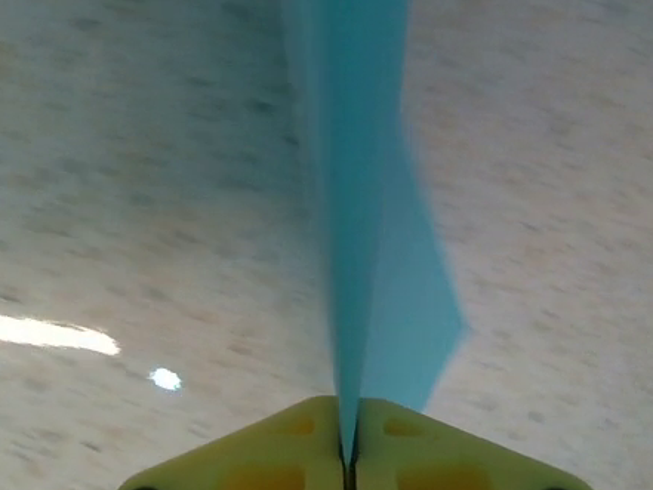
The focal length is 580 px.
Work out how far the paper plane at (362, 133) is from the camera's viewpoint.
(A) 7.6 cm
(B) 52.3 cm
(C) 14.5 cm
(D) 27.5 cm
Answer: C
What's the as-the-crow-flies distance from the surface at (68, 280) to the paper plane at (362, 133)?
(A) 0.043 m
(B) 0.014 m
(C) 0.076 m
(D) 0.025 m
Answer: C
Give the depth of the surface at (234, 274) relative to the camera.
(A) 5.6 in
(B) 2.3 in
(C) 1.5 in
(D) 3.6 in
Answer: A
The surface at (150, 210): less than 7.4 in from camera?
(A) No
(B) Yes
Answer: B
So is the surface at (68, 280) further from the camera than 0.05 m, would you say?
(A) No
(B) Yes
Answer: B
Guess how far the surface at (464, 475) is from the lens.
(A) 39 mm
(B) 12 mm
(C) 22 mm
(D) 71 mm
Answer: D
